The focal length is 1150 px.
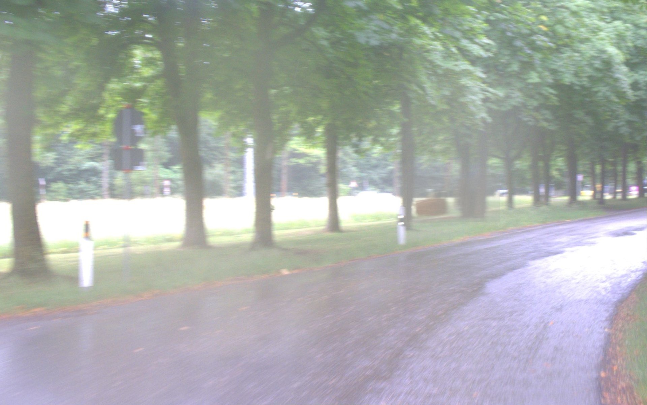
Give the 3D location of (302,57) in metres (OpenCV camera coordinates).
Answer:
(-0.52, -3.81, 31.48)

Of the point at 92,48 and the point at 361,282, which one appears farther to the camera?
the point at 92,48

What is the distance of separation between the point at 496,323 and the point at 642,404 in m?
3.91

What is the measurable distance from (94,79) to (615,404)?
22624 millimetres

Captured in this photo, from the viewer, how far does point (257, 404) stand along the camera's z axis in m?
7.77

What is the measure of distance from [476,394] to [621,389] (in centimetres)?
116

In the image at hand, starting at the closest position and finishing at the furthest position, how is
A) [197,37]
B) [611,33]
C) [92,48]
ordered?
[92,48] < [197,37] < [611,33]

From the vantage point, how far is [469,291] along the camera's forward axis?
15166 mm

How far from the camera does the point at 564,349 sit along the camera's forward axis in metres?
10.5

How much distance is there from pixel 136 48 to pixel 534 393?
2681 centimetres

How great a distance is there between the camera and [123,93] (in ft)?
120

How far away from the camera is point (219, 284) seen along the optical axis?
16.8 m

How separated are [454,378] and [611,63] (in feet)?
139

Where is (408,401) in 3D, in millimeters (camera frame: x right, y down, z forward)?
(600, 1387, 7965)

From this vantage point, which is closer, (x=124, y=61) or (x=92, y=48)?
(x=92, y=48)

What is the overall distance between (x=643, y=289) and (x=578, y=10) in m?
30.6

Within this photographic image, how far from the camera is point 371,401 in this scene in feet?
26.3

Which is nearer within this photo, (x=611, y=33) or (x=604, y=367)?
(x=604, y=367)

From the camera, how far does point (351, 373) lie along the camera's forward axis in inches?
356

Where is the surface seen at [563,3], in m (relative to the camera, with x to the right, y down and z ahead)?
(9.04, -7.19, 43.05)

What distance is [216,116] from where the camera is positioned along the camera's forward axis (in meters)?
38.1

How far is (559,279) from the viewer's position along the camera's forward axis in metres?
16.8

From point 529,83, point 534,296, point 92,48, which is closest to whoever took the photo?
point 534,296
